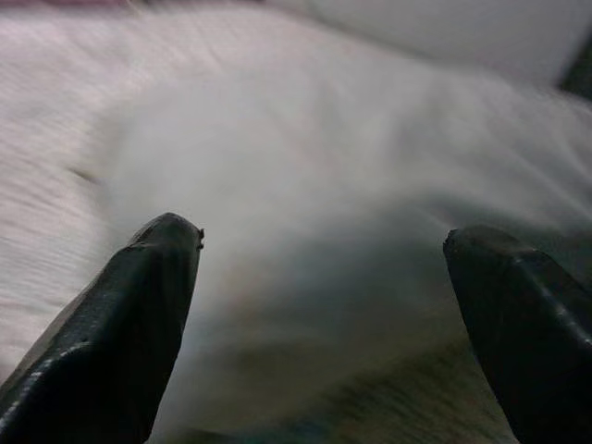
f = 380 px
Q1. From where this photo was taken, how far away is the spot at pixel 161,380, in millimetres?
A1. 76

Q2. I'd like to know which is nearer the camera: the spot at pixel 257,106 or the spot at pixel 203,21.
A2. spot at pixel 257,106

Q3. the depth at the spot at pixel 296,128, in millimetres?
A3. 209

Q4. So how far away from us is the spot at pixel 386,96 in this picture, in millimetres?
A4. 254

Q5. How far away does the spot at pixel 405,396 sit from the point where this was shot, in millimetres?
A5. 263

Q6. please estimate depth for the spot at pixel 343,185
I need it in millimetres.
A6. 171

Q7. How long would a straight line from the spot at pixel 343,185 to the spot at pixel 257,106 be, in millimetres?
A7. 94

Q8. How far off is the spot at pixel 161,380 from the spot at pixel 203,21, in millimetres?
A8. 1101

